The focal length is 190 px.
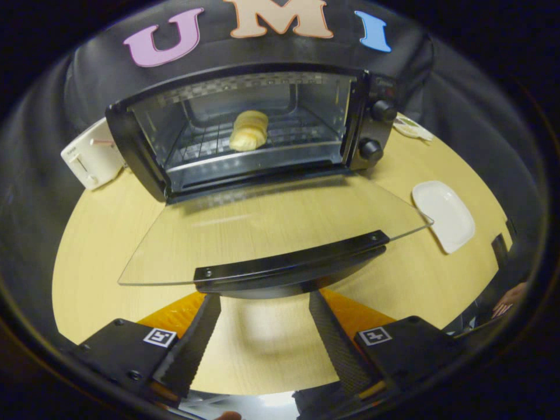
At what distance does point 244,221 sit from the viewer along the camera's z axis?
23.9 cm

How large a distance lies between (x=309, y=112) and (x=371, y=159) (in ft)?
0.53

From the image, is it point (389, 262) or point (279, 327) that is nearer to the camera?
point (279, 327)

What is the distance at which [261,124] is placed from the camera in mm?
212

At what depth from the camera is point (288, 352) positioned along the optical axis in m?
0.14

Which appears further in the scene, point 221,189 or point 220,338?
point 221,189

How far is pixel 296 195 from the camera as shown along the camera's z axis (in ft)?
0.86

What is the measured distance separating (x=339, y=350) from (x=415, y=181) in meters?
0.34

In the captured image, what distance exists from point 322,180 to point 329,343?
23.3 centimetres

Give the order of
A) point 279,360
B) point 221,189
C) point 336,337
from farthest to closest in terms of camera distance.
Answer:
1. point 221,189
2. point 279,360
3. point 336,337

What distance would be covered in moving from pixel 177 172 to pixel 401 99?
37.82 inches

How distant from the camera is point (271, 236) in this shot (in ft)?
0.74

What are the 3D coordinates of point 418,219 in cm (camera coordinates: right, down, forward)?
(20.7, 1.3, 23.0)

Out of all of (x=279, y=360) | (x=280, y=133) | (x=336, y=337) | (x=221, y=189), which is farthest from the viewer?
(x=280, y=133)

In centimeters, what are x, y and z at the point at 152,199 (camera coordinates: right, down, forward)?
(-21.5, -2.2, 27.2)

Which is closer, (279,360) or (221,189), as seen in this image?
(279,360)

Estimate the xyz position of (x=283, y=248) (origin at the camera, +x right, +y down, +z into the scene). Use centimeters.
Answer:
(0.4, 5.1, 21.4)

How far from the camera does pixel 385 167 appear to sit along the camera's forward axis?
1.010 feet

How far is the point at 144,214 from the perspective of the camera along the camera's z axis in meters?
0.25

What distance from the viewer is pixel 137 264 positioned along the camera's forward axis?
0.660 ft

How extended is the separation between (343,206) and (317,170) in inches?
2.62

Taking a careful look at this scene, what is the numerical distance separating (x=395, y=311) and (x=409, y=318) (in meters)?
0.13

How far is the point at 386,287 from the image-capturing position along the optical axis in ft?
0.58
